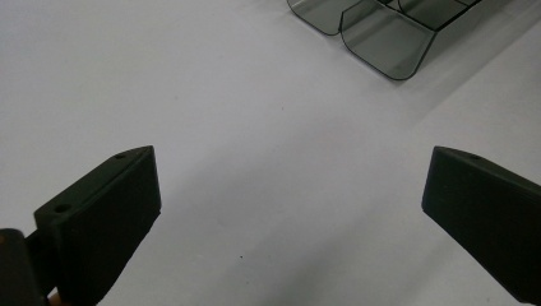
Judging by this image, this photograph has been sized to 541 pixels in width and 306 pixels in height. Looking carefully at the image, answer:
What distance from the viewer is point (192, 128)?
6.96 inches

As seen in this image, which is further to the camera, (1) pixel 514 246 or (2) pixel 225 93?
(2) pixel 225 93

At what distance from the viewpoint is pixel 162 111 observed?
0.185 m

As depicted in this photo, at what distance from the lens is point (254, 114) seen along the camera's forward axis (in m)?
0.179

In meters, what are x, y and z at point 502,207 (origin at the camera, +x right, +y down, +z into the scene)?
(0.054, 0.013, 0.064)

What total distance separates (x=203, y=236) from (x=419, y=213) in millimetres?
111

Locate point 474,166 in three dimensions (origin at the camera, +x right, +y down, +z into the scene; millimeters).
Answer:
(53, 3, 71)

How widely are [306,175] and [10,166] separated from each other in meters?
0.184

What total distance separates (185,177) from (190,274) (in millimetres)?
53

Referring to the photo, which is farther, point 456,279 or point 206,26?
point 206,26

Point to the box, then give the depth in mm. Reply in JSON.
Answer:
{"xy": [383, 43], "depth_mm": 171}

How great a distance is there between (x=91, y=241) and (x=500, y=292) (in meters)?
0.159

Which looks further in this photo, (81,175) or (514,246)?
(81,175)

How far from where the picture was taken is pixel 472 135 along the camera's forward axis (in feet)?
0.522

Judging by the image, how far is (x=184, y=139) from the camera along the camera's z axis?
0.568 ft

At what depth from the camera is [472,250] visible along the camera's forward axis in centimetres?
7.4

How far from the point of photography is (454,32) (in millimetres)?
200

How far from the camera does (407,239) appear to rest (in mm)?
135
